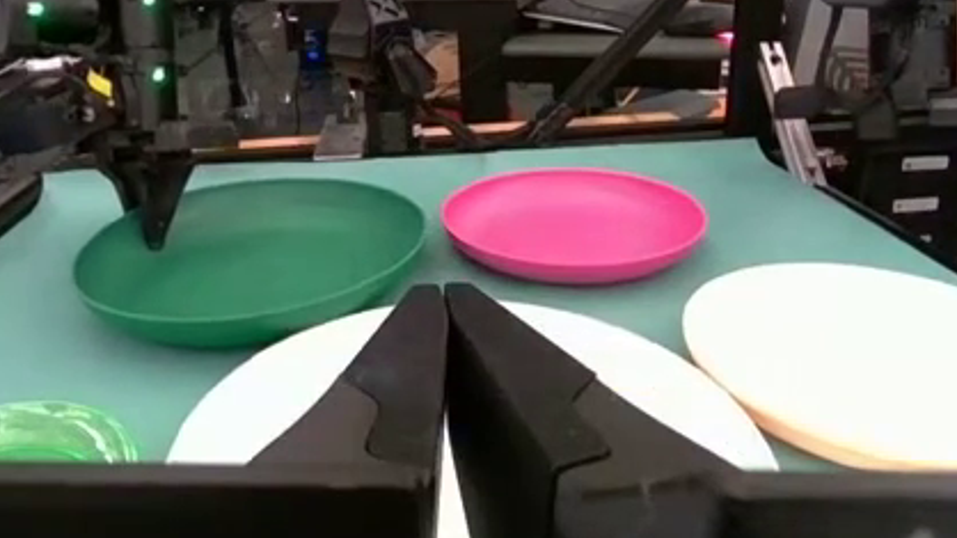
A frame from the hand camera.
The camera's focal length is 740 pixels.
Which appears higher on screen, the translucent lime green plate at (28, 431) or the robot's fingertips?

The robot's fingertips.

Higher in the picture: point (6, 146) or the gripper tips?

Point (6, 146).

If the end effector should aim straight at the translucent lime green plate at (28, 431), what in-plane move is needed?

Left by 19.2 centimetres; down by 20.4 centimetres.

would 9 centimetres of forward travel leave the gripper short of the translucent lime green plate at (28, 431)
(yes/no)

Yes.

